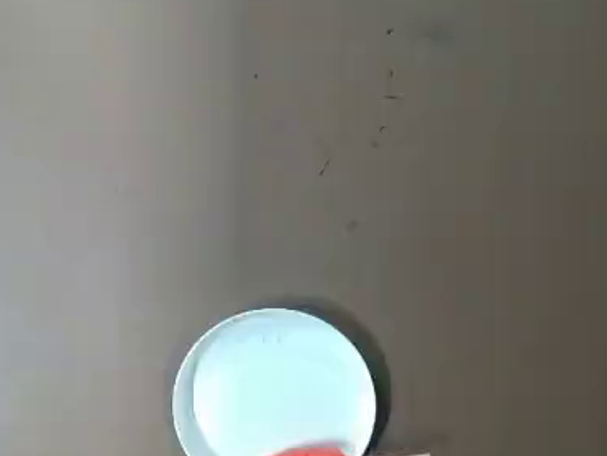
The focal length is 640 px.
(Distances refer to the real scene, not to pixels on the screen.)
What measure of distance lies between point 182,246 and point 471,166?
10.56 inches

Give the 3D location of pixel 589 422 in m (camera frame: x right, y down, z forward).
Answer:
(0.268, 0.182, 0.582)

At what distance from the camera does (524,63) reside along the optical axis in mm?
564

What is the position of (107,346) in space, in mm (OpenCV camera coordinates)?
(-181, 110, 580)

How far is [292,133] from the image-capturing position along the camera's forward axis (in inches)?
22.39

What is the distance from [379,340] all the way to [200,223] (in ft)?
0.637

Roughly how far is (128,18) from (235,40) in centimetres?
9.5

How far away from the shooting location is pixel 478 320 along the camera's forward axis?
577mm

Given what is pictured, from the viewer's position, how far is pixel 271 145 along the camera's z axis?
56.9 centimetres

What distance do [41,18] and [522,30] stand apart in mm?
420

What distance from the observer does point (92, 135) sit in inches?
22.41

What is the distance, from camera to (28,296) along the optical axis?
578mm

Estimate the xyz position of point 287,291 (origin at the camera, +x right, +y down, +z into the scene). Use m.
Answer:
(-0.014, 0.058, 0.577)

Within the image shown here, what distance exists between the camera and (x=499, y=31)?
56.3 cm

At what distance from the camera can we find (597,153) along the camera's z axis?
568 mm

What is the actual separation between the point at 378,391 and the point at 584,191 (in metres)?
0.260

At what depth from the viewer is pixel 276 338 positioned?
573 mm

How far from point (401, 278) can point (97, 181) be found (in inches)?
11.28
